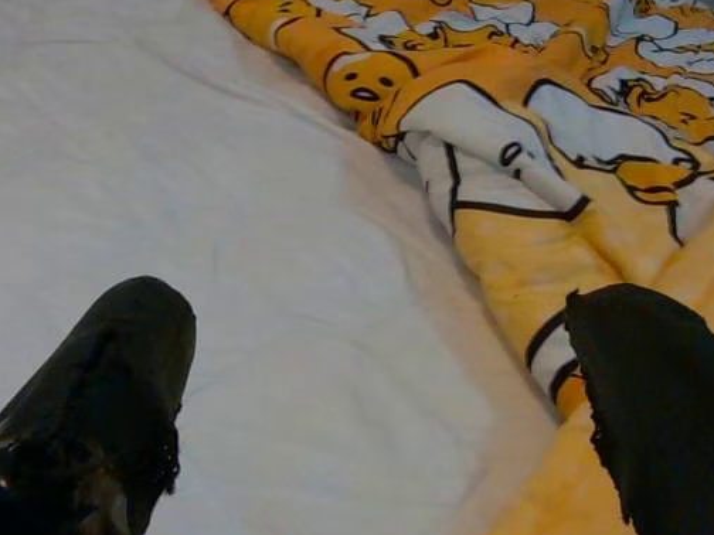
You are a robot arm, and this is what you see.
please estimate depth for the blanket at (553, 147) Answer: 39.6 cm
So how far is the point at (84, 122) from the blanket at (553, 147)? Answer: 37.9 cm
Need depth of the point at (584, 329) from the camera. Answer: 10.2 cm
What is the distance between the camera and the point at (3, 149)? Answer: 44.0 cm
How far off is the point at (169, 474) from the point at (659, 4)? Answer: 120.5 cm
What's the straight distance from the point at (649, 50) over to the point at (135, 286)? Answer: 87.9 cm
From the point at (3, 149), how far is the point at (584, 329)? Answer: 47.3 cm
